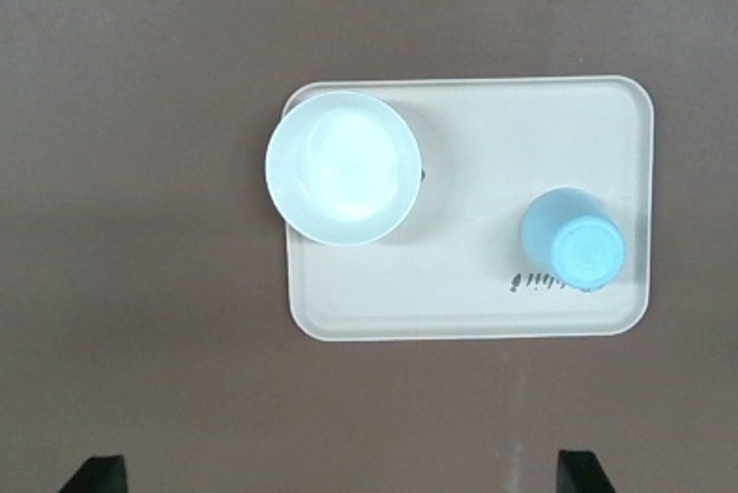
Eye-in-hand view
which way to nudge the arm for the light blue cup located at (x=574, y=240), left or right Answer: Right.
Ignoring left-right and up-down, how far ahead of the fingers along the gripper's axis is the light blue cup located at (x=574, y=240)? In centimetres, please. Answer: 36 cm.
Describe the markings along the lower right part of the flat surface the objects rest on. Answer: A row of small dark marks
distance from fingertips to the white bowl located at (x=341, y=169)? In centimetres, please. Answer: 43 cm.
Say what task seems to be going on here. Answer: A gripper seems to be arranging or clearing tableware on a tray.
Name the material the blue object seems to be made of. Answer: It seems to be made of plastic.
